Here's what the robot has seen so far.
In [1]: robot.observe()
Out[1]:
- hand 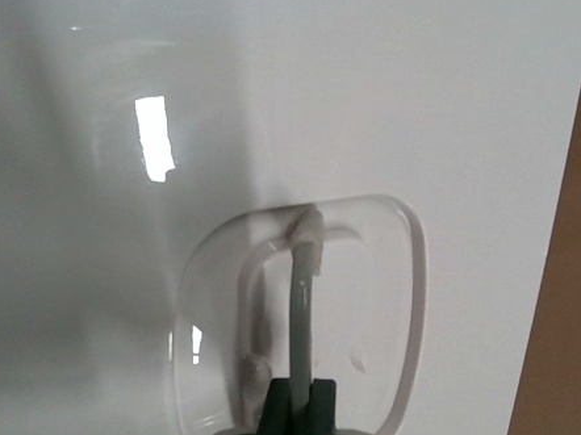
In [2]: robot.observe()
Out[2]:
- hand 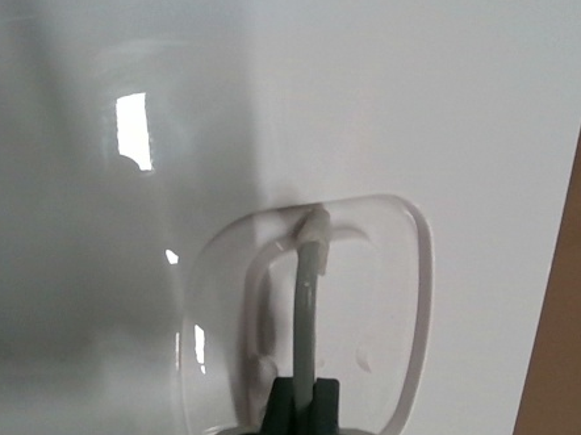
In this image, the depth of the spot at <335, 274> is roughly 19.2cm.
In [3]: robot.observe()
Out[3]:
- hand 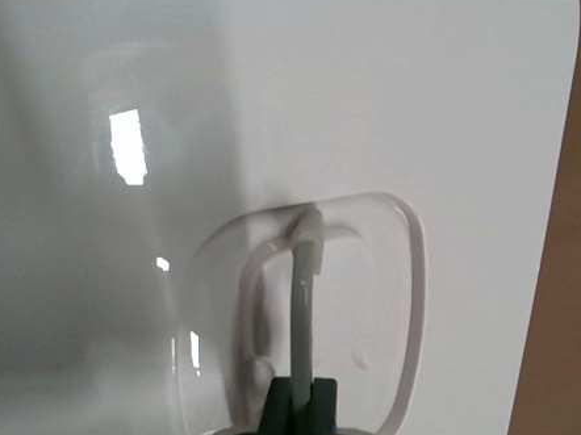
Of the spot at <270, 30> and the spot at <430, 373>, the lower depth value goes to the spot at <270, 30>.
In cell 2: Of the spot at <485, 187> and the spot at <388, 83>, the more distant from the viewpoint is the spot at <485, 187>.
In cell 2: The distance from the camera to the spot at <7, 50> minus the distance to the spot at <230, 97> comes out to -2.4cm.
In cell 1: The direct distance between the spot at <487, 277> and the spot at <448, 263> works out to 2.6cm.
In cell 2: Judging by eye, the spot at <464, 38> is 17.4cm from the camera.
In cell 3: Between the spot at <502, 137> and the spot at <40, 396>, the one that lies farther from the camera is the spot at <502, 137>.
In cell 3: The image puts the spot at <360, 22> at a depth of 16.5cm.
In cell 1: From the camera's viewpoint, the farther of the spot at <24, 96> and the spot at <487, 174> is the spot at <487, 174>.
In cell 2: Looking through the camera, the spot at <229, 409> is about 18.4cm away.
